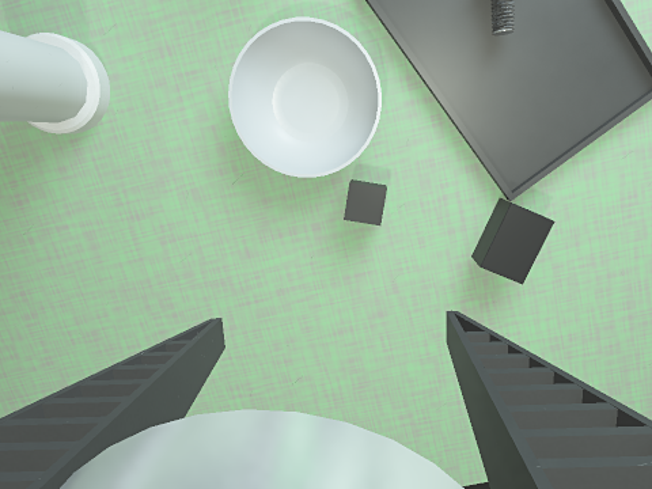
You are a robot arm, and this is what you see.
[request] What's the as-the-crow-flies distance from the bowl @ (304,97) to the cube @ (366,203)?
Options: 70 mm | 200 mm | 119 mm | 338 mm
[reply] 119 mm
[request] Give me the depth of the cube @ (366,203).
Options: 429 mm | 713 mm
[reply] 429 mm
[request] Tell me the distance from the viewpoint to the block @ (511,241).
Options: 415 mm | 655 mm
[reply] 415 mm
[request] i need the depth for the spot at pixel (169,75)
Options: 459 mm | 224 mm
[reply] 459 mm
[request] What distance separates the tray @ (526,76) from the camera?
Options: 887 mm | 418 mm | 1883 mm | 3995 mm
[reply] 418 mm
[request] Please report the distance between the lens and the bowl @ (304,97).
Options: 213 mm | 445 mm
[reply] 445 mm
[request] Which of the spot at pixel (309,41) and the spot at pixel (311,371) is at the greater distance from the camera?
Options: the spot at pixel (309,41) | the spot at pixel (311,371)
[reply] the spot at pixel (311,371)
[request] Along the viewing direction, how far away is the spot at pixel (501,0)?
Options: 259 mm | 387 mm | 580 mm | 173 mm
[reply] 387 mm
